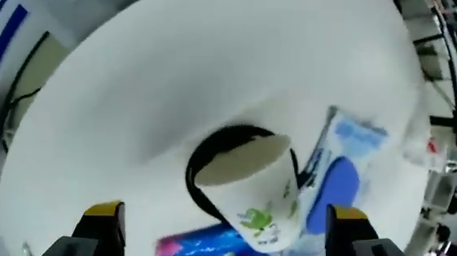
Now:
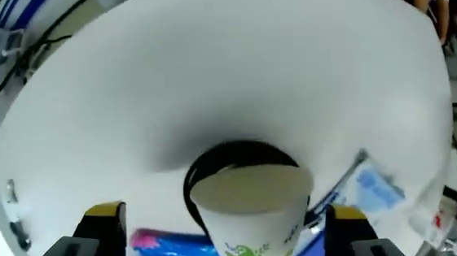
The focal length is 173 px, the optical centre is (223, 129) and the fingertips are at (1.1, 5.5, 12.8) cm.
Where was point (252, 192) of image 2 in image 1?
[244, 164]
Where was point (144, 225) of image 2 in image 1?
[165, 234]
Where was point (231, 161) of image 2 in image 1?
[220, 149]
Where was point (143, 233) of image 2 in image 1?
[165, 241]
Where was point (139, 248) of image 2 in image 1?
out of view
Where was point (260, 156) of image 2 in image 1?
[242, 137]
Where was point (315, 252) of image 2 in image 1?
[322, 209]
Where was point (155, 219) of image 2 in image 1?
[173, 225]
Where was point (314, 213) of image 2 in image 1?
[306, 172]
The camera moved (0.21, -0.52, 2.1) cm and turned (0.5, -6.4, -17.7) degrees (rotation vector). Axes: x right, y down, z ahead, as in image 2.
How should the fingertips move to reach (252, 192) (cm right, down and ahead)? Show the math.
Match in image 1: (244, 164)
Lens distortion: too large to triangulate
Depth ≈ 8.7 cm
Right of the camera ≈ 1.6 cm
Down from the camera ≈ 3.4 cm
Offset = (right, down, depth) − fingertips = (1.6, 3.4, 8.7) − (1.1, 5.5, 12.8) = (0.5, -2.1, -4.1) cm
Between the fingers? no
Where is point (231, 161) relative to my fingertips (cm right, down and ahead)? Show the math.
Match in image 1: (220, 149)
Lens distortion: small
With the camera's turn undone = (220, 149) rotated by (-0.5, 6.4, 17.7) degrees = (233, 152)
Parallax in y = 152 − 161 = -9 px, too small to triangulate
Depth ≈ 13.8 cm
Right of the camera = (x − centre x) × depth / focal length = (231 − 223) × 13.8 / 173 = 0.6 cm
Down from the camera = (y − centre y) × depth / focal length = (161 − 129) × 13.8 / 173 = 2.6 cm
Offset = (right, down, depth) − fingertips = (0.6, 2.6, 13.8) − (1.1, 5.5, 12.8) = (-0.5, -2.9, 1.0) cm
Between the fingers? no
